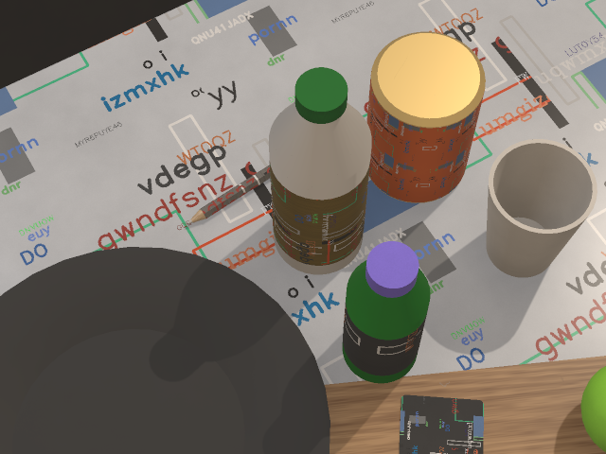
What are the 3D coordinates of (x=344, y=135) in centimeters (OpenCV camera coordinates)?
(2.4, -5.3, 69.6)

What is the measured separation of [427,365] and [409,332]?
85 millimetres

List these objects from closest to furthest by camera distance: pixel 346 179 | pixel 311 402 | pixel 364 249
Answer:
pixel 346 179, pixel 311 402, pixel 364 249

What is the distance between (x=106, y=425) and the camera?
2.530ft

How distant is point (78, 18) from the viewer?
102.8 cm

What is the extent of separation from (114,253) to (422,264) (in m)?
0.212

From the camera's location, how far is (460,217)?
2.770 feet

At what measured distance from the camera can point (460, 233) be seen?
0.839m

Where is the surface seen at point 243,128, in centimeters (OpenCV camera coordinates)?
(-4.4, -7.3, 87.8)

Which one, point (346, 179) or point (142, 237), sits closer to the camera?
point (346, 179)

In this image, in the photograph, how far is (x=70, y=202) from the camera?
850mm

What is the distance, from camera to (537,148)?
2.537 feet

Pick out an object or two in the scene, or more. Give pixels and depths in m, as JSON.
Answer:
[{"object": "can", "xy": [422, 114], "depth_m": 0.753}, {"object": "bottle", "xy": [384, 313], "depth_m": 0.698}]

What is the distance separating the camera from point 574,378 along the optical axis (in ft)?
2.589

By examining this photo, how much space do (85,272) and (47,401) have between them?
0.295 ft

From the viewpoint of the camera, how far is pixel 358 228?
79.2 cm

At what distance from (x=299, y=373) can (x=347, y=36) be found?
0.923 ft

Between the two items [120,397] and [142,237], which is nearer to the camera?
[120,397]
